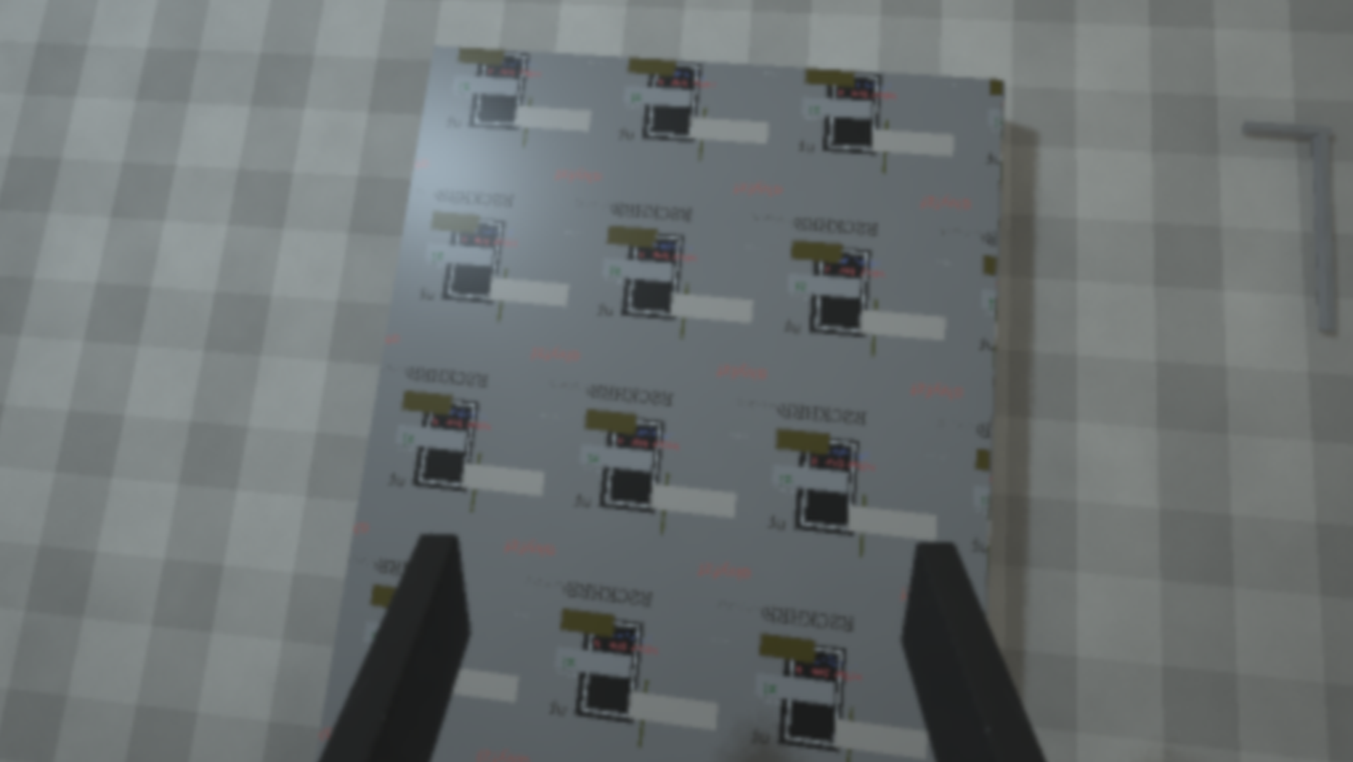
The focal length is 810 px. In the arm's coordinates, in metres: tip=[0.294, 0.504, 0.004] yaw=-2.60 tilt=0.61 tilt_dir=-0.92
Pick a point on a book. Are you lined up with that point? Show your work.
Book: at (685, 532)
Going straight down, the gripper lands at: (708, 531)
Offset right in the image ≈ -0.006 m
Offset up in the image ≈ 0.000 m
Image right, in the arm's axes = (cos(yaw), sin(yaw)) = (cos(-2.60), sin(-2.60)) = (-0.857, -0.516)
Image up, in the arm's axes = (-sin(yaw), cos(yaw)) = (0.516, -0.857)
Move = offset right × image right + offset up × image up = -0.006 × (-0.857, -0.516) + 0.000 × (0.516, -0.857) = (0.005, 0.003) m
New position = tip + move = (0.294, 0.504) + (0.005, 0.003) = (0.299, 0.507) m
Distance to move = √(0.005² + 0.003²) = 0.006 m
Lined up (within 0.02 m)? 0.006 < 0.02, so yes
